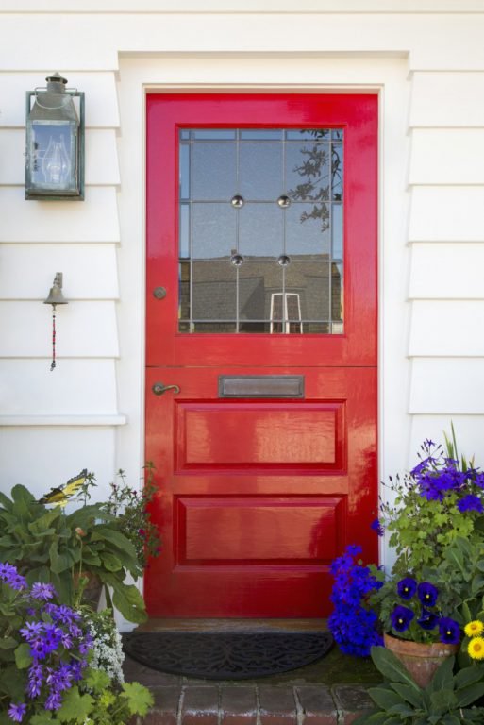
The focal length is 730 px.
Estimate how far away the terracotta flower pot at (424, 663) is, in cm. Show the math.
Edge pixels: (383, 639), (456, 650)
Physical span ≈ 24.7 cm
Span in the image = √((456 − 383)² + (650 − 639)²) = 74 px
Depth = focal length × physical span ÷ span in the image = 730 × 24.7 ÷ 74 = 243.7 cm
